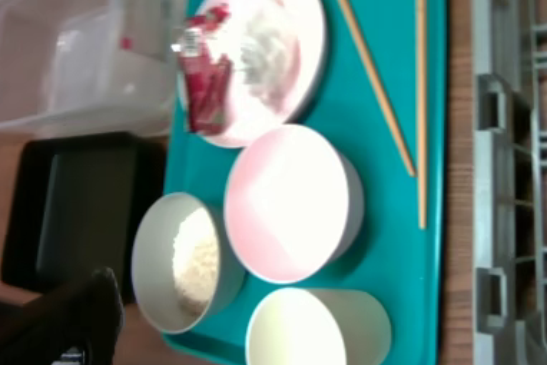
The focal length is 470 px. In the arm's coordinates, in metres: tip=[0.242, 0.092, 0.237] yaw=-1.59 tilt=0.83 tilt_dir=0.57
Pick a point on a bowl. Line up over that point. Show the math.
Bowl: at (294, 188)
Going straight down, the gripper lands at: (509, 260)
Error right in the image ≈ -0.190 m
Error up in the image ≈ 0.050 m
Image right, in the arm's axes = (cos(yaw), sin(yaw)) = (cos(-1.59), sin(-1.59)) = (-0.019, -1.000)
Image up, in the arm's axes = (-sin(yaw), cos(yaw)) = (1.000, -0.019)
Move = error right × image right + error up × image up = -0.190 × (-0.019, -1.000) + 0.050 × (1.000, -0.019) = (0.054, 0.189) m
New position = tip + move = (0.242, 0.092) + (0.054, 0.189) = (0.296, 0.281) m
Length of the move = √(0.054² + 0.189²) = 0.197 m
Already lined up (within 0.02 m)? 0.197 ≥ 0.02, so no
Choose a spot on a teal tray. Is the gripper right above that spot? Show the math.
Teal tray: at (390, 264)
Going straight down, the gripper lands at: (509, 260)
Error right in the image ≈ -0.106 m
Error up in the image ≈ -0.009 m
Image right, in the arm's axes = (cos(yaw), sin(yaw)) = (cos(-1.59), sin(-1.59)) = (-0.019, -1.000)
Image up, in the arm's axes = (-sin(yaw), cos(yaw)) = (1.000, -0.019)
Move = error right × image right + error up × image up = -0.106 × (-0.019, -1.000) + (-0.009) × (1.000, -0.019) = (-0.007, 0.106) m
New position = tip + move = (0.242, 0.092) + (-0.007, 0.106) = (0.235, 0.198) m
Length of the move = √((-0.007)² + 0.106²) = 0.106 m
Lined up (within 0.02 m)? 0.106 ≥ 0.02, so no
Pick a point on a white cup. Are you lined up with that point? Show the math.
White cup: at (320, 328)
Going straight down, the gripper lands at: (509, 260)
Error right in the image ≈ -0.119 m
Error up in the image ≈ -0.045 m
Image right, in the arm's axes = (cos(yaw), sin(yaw)) = (cos(-1.59), sin(-1.59)) = (-0.019, -1.000)
Image up, in the arm's axes = (-sin(yaw), cos(yaw)) = (1.000, -0.019)
Move = error right × image right + error up × image up = -0.119 × (-0.019, -1.000) + (-0.045) × (1.000, -0.019) = (-0.043, 0.120) m
New position = tip + move = (0.242, 0.092) + (-0.043, 0.120) = (0.199, 0.212) m
Length of the move = √((-0.043)² + 0.120²) = 0.127 m
Lined up (within 0.02 m)? 0.127 ≥ 0.02, so no
